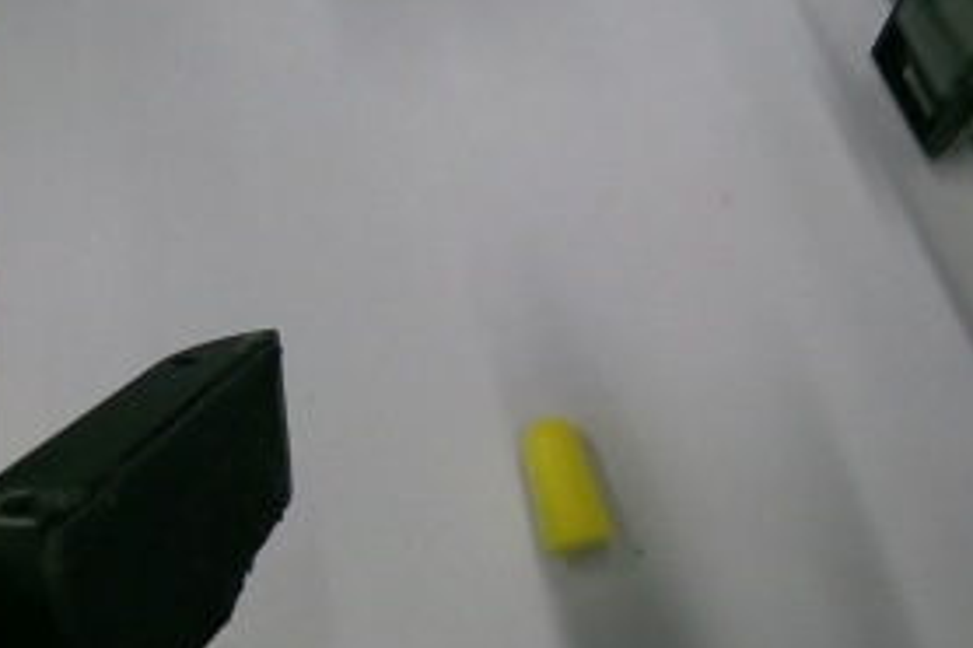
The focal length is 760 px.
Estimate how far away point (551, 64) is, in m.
0.180
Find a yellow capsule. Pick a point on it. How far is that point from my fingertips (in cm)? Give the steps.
Where the fingertips would meet: pixel (639, 341), depth ≈ 11.2 cm
Yellow capsule: pixel (568, 488), depth ≈ 13.5 cm
Ahead = object depth - fingertip depth = 13.5 - 11.2 = 2.3 cm
Right of the fingertips ≈ -1.1 cm
Down from the fingertips ≈ 2.7 cm
Distance = sqrt(ahead^2 + right^2 + down^2) = sqrt(2.3^2 + (-1.1)^2 + 2.7^2) = 3.7 cm
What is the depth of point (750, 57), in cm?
17.2
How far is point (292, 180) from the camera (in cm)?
18.1
